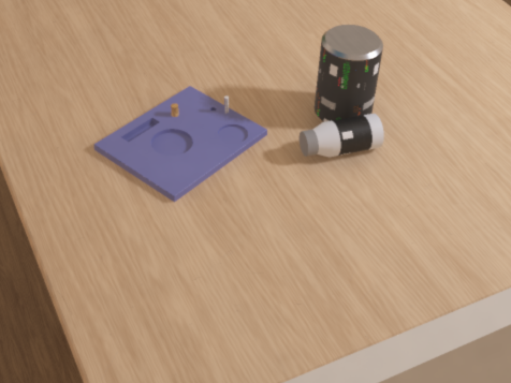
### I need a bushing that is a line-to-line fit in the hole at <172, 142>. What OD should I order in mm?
approximately 49 millimetres

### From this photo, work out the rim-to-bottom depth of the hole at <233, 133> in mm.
approximately 4 millimetres

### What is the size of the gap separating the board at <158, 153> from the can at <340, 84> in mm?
approximately 72 millimetres

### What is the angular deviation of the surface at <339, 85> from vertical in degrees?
approximately 0°

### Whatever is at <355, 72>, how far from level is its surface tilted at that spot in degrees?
approximately 90°

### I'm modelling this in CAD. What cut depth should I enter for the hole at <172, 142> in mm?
approximately 6 millimetres

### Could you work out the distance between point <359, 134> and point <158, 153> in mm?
approximately 234 millimetres

